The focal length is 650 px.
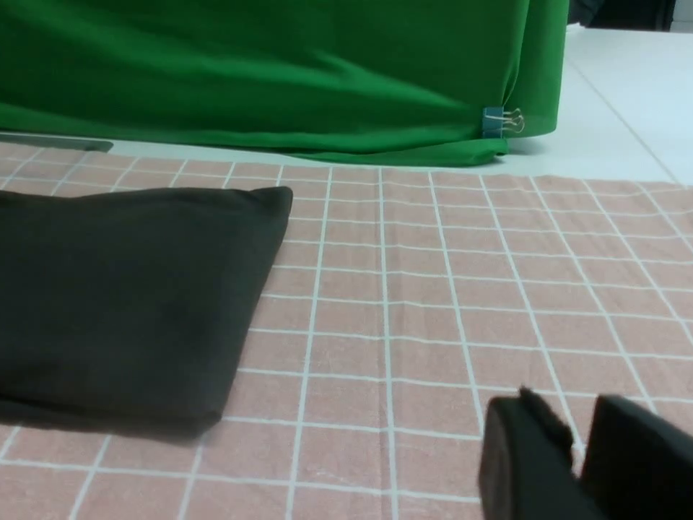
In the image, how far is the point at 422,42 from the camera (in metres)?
0.653

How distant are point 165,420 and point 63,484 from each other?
0.191 ft

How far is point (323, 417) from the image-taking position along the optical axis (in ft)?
1.161

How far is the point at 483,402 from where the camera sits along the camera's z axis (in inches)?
14.64

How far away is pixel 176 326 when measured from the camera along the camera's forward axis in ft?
1.232

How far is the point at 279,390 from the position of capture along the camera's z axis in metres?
0.370

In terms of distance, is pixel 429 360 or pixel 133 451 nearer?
pixel 133 451

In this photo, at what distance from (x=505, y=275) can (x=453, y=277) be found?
41 millimetres

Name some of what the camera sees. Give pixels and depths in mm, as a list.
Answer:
- shirt [46,289]: 396 mm

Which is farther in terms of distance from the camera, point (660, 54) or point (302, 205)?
point (660, 54)

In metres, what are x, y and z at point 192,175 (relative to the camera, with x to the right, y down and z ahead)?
(-0.148, -0.081, 0.623)

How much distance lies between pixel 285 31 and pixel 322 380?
407 millimetres

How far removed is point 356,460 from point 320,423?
0.102ft

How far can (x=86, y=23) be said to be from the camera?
648mm

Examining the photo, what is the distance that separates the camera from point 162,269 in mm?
421

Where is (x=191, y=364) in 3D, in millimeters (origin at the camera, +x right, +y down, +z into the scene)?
(-85, 57, 354)

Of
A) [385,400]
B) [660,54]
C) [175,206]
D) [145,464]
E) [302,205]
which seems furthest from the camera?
[660,54]

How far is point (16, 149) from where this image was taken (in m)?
0.652
